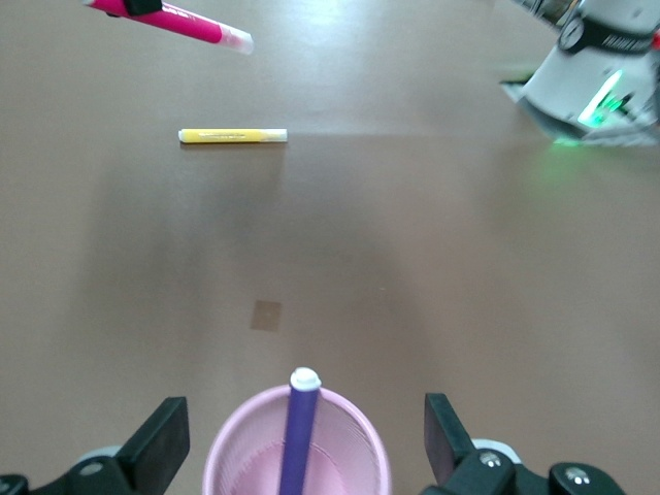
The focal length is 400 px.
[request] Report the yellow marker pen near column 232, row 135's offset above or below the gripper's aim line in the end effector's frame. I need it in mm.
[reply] 179 millimeters up
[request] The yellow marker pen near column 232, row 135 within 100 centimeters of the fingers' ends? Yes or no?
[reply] Yes
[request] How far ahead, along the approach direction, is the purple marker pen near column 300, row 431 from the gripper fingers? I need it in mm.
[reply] 13 millimeters
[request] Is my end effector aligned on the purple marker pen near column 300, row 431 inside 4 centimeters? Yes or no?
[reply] Yes
